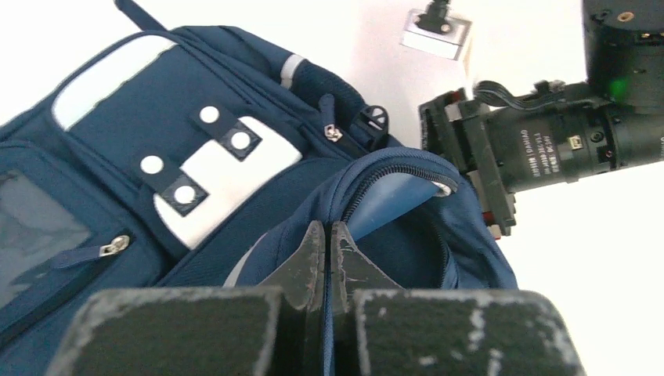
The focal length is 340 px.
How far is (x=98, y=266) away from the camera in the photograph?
10.63 inches

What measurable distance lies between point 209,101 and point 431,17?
0.179 metres

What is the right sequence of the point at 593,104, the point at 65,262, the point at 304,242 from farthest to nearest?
1. the point at 65,262
2. the point at 593,104
3. the point at 304,242

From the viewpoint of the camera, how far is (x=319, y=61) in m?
0.369

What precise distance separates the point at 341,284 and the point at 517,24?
0.410 m

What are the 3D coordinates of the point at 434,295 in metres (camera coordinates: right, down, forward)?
(0.010, 0.011, 0.034)

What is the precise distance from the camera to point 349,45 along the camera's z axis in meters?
0.372

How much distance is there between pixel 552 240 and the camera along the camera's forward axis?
321 millimetres

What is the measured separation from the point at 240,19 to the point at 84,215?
26.0 centimetres

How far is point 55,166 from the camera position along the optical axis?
28.5cm

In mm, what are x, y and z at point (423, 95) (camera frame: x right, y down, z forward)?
(95, -99, 357)

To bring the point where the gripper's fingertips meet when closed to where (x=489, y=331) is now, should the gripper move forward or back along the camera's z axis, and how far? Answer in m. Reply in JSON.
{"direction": "back", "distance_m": 0.118}

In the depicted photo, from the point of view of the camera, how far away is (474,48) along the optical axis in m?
0.366

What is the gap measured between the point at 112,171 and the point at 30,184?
76 mm

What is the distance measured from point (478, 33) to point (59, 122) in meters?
0.420

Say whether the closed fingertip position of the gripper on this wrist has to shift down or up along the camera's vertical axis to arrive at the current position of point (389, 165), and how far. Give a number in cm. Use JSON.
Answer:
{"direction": "up", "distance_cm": 2.9}

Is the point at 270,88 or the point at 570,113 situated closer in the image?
the point at 570,113

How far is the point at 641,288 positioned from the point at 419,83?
288 mm

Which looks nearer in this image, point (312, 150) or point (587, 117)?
point (587, 117)

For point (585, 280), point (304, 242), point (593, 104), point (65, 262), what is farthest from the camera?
point (585, 280)

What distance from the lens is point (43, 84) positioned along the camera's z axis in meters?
0.371

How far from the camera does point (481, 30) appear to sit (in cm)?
37.0

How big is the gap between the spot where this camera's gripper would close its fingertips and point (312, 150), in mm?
159

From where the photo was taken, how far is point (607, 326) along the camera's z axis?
11.99 inches

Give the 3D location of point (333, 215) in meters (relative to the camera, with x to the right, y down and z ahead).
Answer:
(0.000, 0.011, 0.144)

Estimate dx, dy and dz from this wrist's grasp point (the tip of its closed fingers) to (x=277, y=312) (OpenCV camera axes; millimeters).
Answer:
(-4, -5, -114)

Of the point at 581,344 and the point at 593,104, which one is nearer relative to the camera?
the point at 593,104
